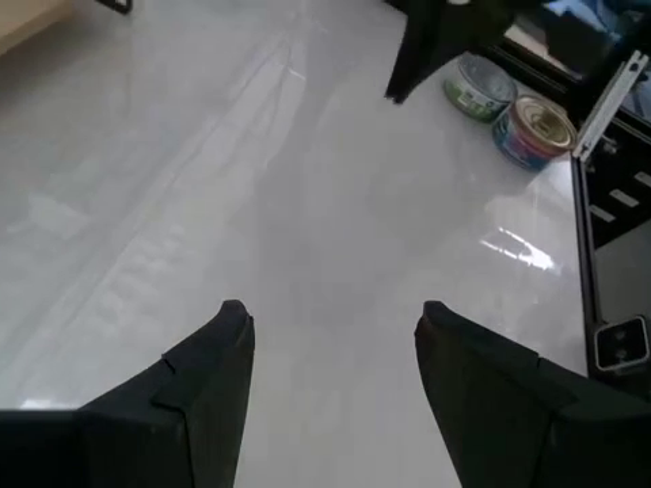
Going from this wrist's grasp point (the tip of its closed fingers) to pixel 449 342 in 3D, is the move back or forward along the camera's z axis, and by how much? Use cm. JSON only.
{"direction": "back", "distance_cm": 2.3}

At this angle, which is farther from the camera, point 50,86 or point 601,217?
point 601,217

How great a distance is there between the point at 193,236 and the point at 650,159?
2.274 feet

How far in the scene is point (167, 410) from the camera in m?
0.057

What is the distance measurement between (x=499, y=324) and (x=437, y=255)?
0.077 metres

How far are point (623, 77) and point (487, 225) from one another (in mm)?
336

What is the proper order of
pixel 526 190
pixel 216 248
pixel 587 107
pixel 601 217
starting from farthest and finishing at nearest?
pixel 601 217
pixel 587 107
pixel 526 190
pixel 216 248

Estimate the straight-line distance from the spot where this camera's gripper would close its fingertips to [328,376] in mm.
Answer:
193

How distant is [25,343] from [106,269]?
6.2 cm

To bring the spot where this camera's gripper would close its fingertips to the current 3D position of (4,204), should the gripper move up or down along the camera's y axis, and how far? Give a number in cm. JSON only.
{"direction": "up", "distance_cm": 4.6}

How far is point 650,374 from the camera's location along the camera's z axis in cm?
35.4

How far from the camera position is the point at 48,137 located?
301 millimetres

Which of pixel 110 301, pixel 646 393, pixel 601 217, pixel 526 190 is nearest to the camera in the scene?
pixel 110 301

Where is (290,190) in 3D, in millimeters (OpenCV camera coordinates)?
(-30, -45, 367)

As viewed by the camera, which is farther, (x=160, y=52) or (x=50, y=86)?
(x=160, y=52)

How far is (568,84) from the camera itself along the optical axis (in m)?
0.670

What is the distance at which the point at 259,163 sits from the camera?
370 millimetres

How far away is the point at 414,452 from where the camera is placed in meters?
0.286

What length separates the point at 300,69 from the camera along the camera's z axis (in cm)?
46.4

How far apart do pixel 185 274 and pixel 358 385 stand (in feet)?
0.453

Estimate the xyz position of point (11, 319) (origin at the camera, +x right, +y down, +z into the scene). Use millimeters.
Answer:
(-176, 42, 231)

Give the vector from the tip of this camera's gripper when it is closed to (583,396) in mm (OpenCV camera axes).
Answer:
(34, 1, -47)

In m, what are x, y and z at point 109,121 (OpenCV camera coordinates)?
(-0.169, -0.096, 0.331)

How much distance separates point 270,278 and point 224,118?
6.27 inches

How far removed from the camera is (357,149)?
42.9cm

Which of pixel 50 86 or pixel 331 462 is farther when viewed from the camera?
pixel 50 86

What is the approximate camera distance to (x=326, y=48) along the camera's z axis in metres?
0.508
